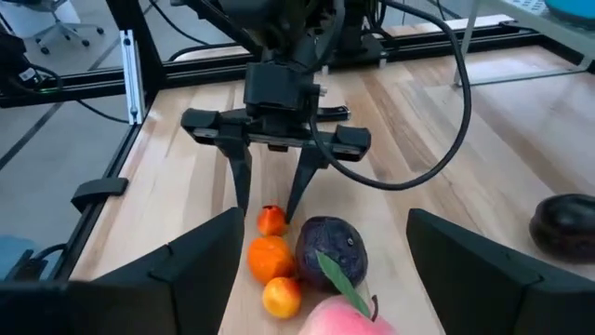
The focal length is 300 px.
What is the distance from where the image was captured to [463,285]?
0.076 m

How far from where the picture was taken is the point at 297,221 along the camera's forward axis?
31.2cm

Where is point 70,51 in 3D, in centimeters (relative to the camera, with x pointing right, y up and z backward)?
(-209.5, 108.6, -274.5)

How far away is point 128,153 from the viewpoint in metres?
0.417

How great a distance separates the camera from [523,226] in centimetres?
28.9

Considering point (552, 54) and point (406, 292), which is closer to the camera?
point (406, 292)

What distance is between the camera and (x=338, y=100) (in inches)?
18.94

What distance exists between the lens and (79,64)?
8.156 feet

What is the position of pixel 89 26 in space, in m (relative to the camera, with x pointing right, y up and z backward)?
(-2.246, 1.541, -3.216)

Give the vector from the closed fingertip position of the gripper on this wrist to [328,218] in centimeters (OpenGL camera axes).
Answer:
(1.3, -2.0, -13.8)

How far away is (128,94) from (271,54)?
0.988 ft

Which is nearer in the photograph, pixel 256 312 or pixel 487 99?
pixel 256 312

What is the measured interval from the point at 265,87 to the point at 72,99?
0.489 m

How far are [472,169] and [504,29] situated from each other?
43.7 centimetres

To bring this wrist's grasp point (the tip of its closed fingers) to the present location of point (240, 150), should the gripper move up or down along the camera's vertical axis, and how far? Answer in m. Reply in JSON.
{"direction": "up", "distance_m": 0.037}

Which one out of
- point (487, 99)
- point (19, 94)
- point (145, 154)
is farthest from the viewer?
point (19, 94)

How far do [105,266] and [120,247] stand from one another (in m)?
0.022

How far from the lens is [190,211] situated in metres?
0.331

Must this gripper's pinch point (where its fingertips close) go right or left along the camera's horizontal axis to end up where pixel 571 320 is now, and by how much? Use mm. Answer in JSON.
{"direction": "right", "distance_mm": 34}

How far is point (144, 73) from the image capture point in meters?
0.519

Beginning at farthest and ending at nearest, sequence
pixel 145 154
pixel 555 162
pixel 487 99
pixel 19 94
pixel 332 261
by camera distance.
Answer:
pixel 19 94 > pixel 487 99 > pixel 145 154 > pixel 555 162 > pixel 332 261

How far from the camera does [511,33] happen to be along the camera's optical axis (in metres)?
0.586

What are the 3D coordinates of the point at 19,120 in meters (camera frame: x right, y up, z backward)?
(-1.555, 0.278, -1.674)

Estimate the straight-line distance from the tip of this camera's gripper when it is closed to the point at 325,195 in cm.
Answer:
22.7

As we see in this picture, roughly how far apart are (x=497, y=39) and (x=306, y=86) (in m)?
0.521

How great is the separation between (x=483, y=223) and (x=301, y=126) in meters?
0.202

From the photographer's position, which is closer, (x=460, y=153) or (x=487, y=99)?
(x=460, y=153)
